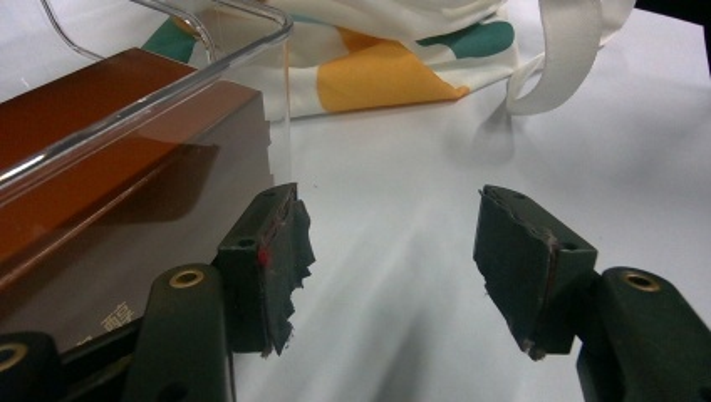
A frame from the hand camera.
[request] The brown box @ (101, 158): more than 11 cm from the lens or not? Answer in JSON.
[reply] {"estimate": false}
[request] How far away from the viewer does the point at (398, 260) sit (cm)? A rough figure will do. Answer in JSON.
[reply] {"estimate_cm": 14}
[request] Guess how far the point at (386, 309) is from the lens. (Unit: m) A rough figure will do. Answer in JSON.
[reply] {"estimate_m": 0.13}
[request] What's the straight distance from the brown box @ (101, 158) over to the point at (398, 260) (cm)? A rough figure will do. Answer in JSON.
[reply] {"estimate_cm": 10}
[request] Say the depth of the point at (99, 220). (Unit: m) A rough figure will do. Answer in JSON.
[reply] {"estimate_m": 0.07}
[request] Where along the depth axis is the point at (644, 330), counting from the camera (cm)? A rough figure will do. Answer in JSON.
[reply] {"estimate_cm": 5}
